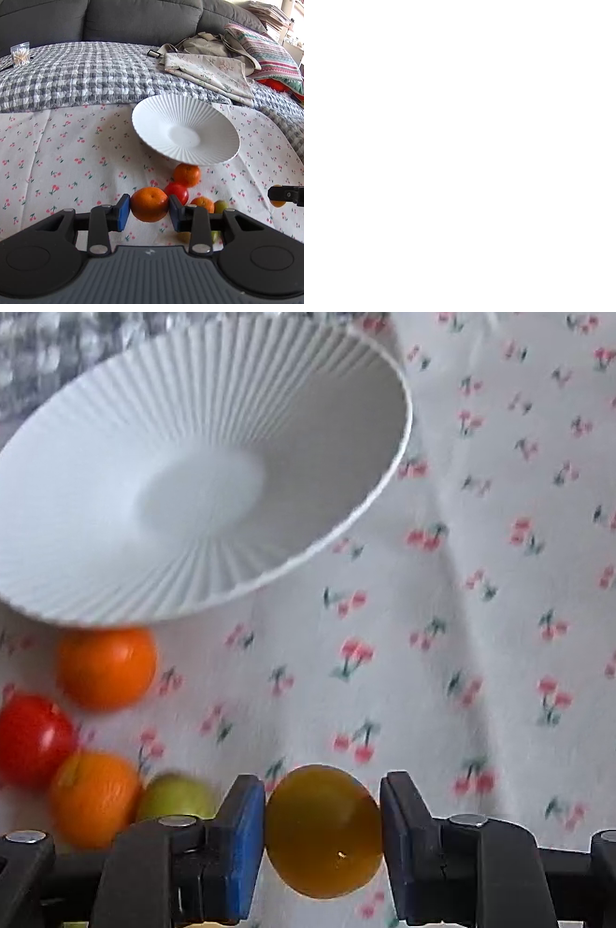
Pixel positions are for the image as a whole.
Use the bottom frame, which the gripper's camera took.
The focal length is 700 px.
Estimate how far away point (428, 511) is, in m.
0.308
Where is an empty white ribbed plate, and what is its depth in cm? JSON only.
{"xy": [63, 435], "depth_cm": 35.3}
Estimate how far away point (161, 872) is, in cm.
8.0
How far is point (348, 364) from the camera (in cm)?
33.0
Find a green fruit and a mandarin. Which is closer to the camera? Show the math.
Green fruit: at (176, 797), depth ≈ 22.6 cm
Mandarin: at (105, 666), depth ≈ 26.1 cm
Comparison: 22.6 < 26.1
Closer to the camera: green fruit
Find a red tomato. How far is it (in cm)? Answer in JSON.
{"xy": [33, 740], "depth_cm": 24.8}
